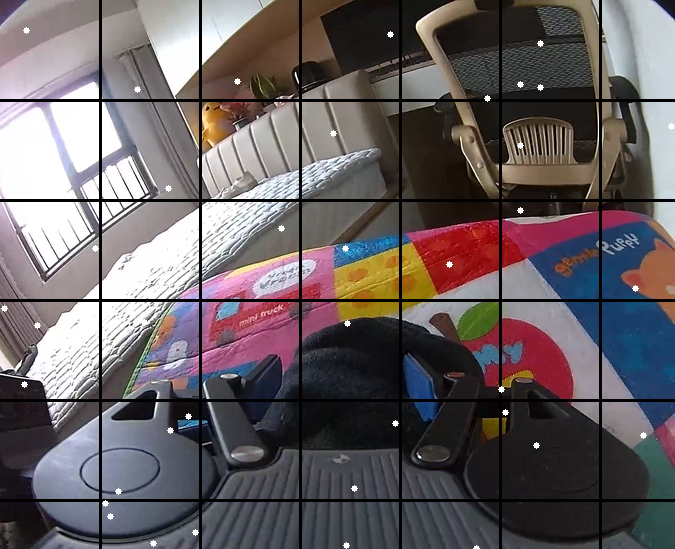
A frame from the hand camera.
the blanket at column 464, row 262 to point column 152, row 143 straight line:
114.8 inches
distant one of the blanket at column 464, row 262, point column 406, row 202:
point column 406, row 202
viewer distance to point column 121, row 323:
25.0 inches
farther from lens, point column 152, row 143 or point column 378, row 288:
point column 152, row 143
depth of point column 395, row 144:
46.0 inches
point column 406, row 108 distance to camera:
41.1 inches
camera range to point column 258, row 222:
32.2 inches
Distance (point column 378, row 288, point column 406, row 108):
40.2 inches
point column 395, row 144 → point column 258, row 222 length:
27.1 inches
